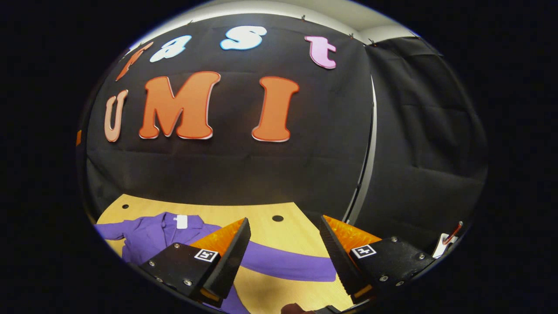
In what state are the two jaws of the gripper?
Open and apart
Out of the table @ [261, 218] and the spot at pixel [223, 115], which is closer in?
the spot at pixel [223, 115]
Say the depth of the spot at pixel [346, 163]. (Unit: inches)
28 in
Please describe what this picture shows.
A fisheye view shows a black-and-orange gripper over a light wooden table with a purple garment on it, in front of a dark backdrop decorated with large colourful letters.
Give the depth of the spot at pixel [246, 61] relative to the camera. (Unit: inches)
16 in
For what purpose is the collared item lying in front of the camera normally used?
It is normally worn as clothing on the upper body.
